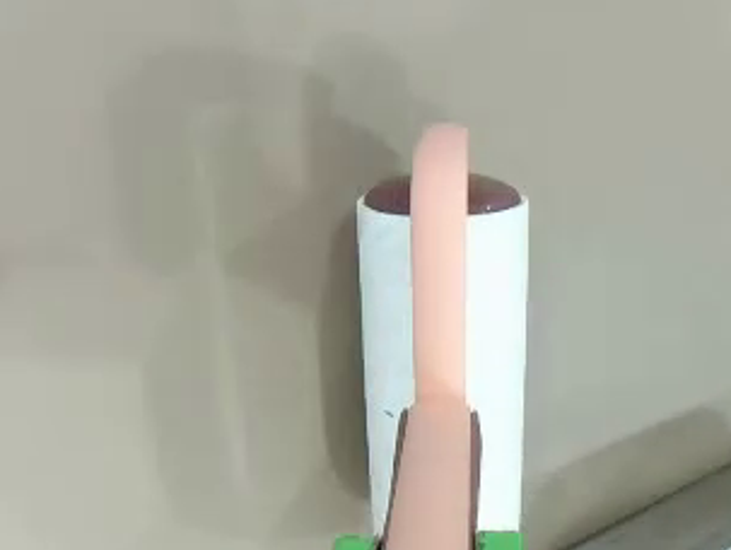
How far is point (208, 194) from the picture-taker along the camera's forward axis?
22.7 centimetres

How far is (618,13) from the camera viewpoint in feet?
0.954

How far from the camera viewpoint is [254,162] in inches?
9.14

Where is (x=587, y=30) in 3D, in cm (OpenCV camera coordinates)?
(7.4, -8.5, 28.5)

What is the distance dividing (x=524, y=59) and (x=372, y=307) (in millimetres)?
105

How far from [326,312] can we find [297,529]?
2.71 inches

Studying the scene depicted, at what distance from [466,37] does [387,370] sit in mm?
107

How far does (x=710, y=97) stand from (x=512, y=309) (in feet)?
0.567

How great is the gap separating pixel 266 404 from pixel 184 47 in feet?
0.335

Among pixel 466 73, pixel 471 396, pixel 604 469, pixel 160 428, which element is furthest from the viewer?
pixel 604 469

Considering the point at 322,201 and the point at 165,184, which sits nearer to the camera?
the point at 165,184

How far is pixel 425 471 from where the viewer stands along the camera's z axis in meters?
0.159

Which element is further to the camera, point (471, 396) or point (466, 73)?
point (466, 73)

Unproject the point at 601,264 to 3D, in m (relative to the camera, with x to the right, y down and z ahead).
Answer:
(0.086, -0.005, 0.310)

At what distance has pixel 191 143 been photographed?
0.728 feet

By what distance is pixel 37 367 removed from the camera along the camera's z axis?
21.1 cm

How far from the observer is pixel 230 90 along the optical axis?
225 mm

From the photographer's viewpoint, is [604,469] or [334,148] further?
[604,469]

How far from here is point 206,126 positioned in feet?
0.732

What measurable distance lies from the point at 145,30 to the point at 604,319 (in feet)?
0.642

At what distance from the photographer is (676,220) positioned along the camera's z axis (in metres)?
0.328

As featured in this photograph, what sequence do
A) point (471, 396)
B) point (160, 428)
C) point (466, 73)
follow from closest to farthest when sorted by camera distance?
1. point (471, 396)
2. point (160, 428)
3. point (466, 73)

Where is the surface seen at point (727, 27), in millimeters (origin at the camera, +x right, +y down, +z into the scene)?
(144, -102, 325)
